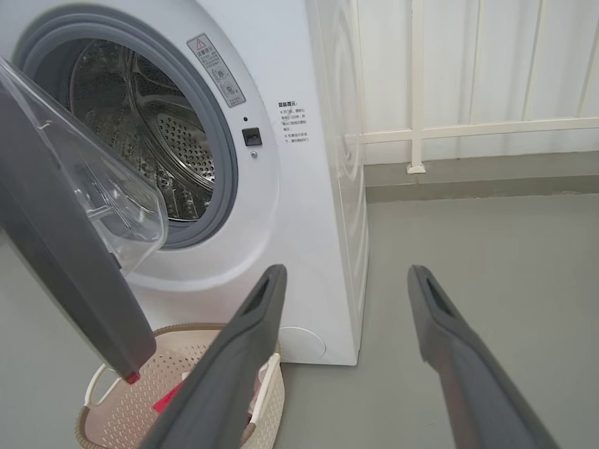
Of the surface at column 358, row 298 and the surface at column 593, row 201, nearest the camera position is the surface at column 358, row 298.
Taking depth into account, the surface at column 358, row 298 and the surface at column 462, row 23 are 112.4 cm apart.
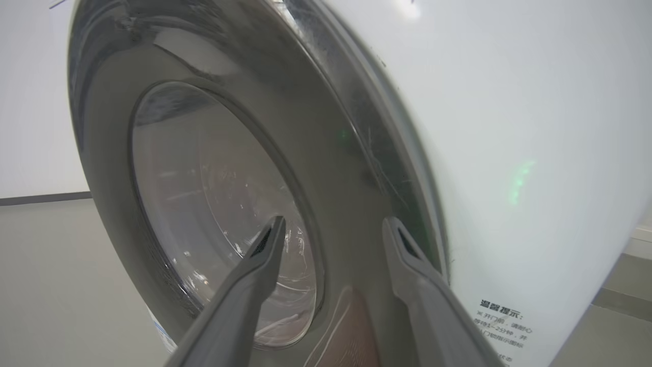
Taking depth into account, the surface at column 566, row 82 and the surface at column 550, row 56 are 1.4 cm apart.
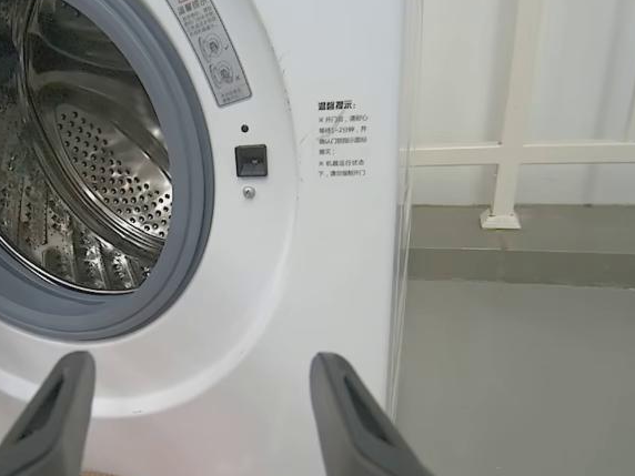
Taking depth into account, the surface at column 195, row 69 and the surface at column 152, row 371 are 27.5 cm apart.
